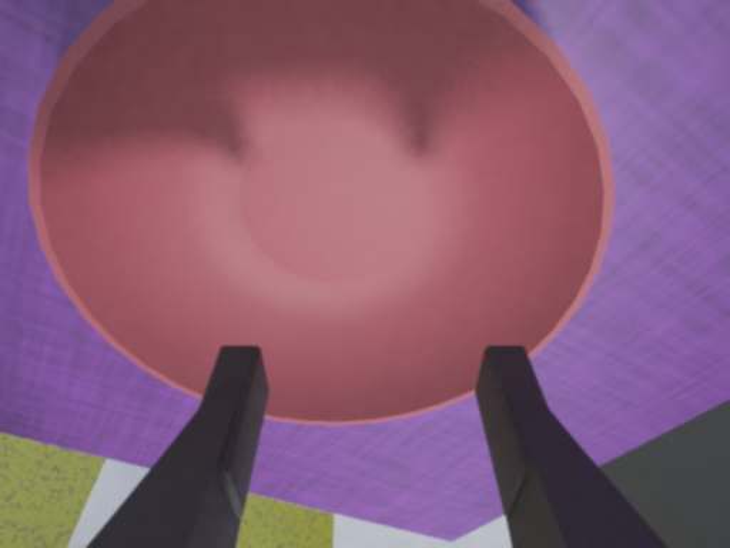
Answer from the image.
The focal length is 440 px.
**Question:** Is the gripper more to the left than the bowl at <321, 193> is?
**Answer:** No.

**Question:** Should you shift left or right to be lined up with the spot at <689, 366>? Reply in plain English.
**Answer:** I'd say right.

**Question:** remaining end effector advance to the bowl in cm? Reply in plain English.
**Answer:** 8.1 centimetres more.

**Question:** lateral offset of the spot at <682, 99> from the gripper fingers in cm? Reply in plain English.
**Answer:** Should be 11.2 centimetres right.

**Question:** I'm aiming for the spot at <203, 9>: left or right from here? Reply in plain English.
**Answer:** Left, judging by the image.

**Question:** Teleop check — nudging the hand 2.7 centimetres forward, would it still be short of the spot at <203, 9>?
**Answer:** Yes.

